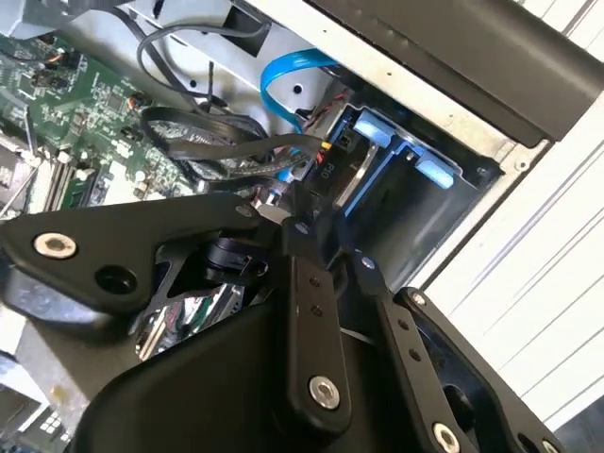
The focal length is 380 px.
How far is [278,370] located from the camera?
7.0 cm

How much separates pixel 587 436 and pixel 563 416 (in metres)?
0.27

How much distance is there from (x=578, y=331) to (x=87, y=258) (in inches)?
16.21

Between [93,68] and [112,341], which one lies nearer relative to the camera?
[112,341]

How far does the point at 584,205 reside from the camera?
0.30 metres

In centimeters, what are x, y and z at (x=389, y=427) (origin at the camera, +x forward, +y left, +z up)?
(7.2, -1.7, -4.0)

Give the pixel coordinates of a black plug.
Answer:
(326, 171)

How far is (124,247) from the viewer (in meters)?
0.08

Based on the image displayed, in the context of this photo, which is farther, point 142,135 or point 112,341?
point 142,135

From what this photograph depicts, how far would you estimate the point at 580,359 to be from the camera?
35.2 cm

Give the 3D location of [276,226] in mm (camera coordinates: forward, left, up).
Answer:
(123, 8, -1)

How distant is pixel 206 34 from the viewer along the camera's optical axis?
20.7cm

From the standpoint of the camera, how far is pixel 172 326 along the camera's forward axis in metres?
0.30

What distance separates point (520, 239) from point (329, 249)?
0.838 feet

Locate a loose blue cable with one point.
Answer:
(290, 64)

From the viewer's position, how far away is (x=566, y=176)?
29.2 centimetres

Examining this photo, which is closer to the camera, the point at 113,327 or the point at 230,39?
the point at 113,327

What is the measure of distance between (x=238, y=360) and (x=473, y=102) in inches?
4.84

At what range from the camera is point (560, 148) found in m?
0.29
